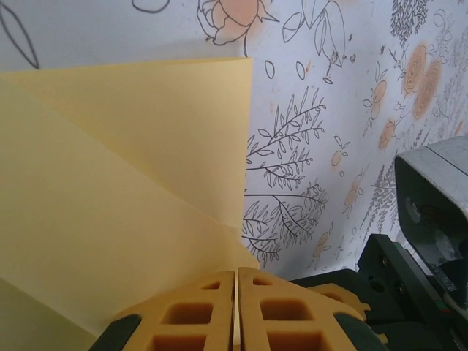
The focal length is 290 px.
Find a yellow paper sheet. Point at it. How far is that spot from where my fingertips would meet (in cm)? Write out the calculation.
Where the fingertips would meet: at (236, 282), depth: about 9.3 cm
Yellow paper sheet: at (125, 183), depth: about 6.1 cm
Forward = object depth - fingertip depth = 6.1 - 9.3 = -3.2 cm
Right of the fingertips: about -2.4 cm
Down from the fingertips: about -3.3 cm
Straight-line distance = sqrt(forward^2 + right^2 + down^2) = sqrt((-3.2)^2 + (-2.4)^2 + (-3.3)^2) = 5.2 cm
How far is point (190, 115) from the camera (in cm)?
7.0
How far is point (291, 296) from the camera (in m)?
0.071
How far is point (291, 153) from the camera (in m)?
0.111
